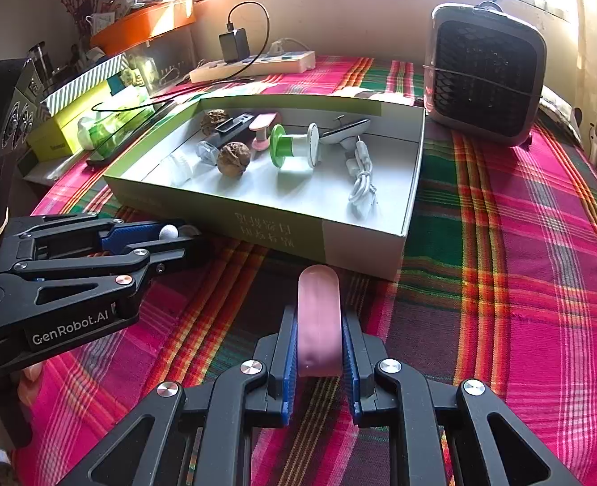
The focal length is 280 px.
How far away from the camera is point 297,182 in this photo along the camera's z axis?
195mm

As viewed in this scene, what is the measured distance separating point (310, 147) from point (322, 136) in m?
0.029

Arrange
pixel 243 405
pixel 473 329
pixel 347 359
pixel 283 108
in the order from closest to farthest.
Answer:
pixel 243 405, pixel 347 359, pixel 473 329, pixel 283 108

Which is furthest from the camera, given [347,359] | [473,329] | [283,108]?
[283,108]

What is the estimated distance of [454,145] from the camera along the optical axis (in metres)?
0.210

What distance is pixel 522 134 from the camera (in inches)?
6.95

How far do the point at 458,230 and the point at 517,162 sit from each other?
0.131 metres

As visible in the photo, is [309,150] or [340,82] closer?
[309,150]

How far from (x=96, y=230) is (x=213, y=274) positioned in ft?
0.262

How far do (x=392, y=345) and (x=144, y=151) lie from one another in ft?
0.856

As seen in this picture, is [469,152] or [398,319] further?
[469,152]

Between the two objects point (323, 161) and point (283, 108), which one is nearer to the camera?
point (323, 161)

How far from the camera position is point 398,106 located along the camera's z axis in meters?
0.195

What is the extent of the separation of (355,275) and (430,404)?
8.7cm

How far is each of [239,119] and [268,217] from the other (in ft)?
0.508

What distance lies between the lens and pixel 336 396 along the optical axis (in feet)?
0.344

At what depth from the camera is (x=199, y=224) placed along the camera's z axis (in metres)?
0.172

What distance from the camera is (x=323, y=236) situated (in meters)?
0.129

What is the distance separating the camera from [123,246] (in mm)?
140

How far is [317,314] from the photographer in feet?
0.354

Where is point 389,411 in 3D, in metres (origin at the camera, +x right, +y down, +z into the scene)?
(0.025, 0.047, 0.064)

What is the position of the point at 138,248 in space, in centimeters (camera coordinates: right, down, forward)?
(-7.8, 0.3, 11.8)

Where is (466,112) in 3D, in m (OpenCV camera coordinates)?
(0.154, -0.122, 0.200)
